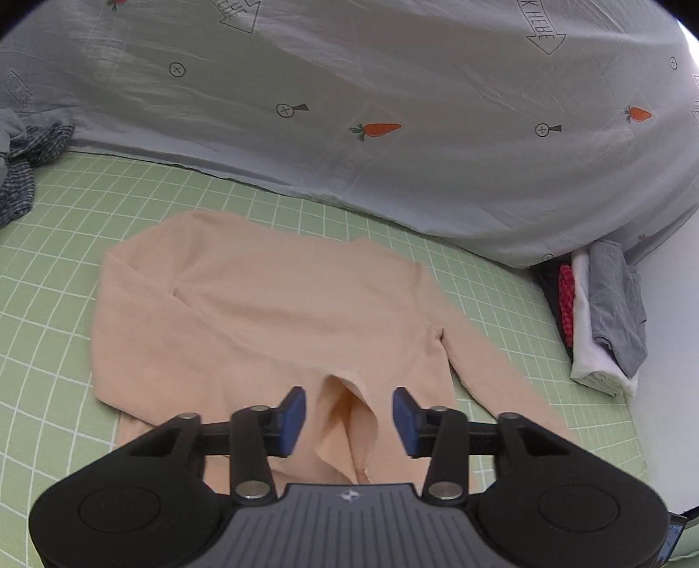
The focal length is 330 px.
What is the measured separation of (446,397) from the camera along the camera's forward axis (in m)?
0.36

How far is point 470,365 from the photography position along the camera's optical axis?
424 mm

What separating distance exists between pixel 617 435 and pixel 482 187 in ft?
1.95

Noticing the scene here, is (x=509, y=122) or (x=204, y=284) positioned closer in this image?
(x=204, y=284)

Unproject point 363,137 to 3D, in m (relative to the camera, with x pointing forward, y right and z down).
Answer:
(0.450, 0.024, -0.280)

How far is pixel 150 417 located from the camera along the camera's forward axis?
22.9cm

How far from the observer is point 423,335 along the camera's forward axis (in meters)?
0.41

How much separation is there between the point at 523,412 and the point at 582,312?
285 millimetres

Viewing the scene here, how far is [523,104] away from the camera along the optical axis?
14.34 inches

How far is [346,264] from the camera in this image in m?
0.45

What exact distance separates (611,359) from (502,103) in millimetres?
504

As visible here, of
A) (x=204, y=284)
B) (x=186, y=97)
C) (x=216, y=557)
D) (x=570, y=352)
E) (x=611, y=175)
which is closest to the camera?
(x=216, y=557)

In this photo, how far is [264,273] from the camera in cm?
38.3

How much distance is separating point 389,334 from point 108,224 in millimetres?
398

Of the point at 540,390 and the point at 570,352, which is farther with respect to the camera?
the point at 570,352

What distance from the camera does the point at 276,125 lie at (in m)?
0.43

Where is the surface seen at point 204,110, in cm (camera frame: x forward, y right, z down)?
(40.2, -22.7, -32.9)

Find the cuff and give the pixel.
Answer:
[345,419]
